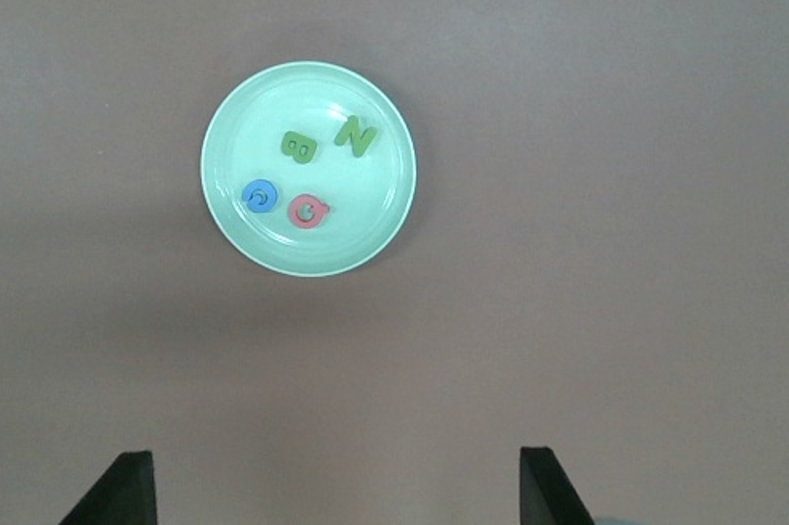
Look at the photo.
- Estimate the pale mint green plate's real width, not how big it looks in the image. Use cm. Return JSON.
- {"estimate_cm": 19.7}
